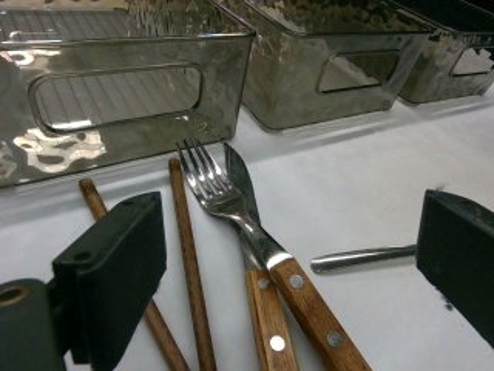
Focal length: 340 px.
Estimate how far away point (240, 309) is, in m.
0.152
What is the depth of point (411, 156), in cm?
27.6
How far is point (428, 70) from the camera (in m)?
0.320
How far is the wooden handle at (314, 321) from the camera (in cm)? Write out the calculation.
Actual span ≈ 1.4 cm
Endpoints: (302, 330), (330, 311)
Apparent span = √((330 - 302)² + (330 - 311)²) = 34 px
Depth = focal length · actual span / apparent span = 340 · 1.4 / 34 = 14.0 cm
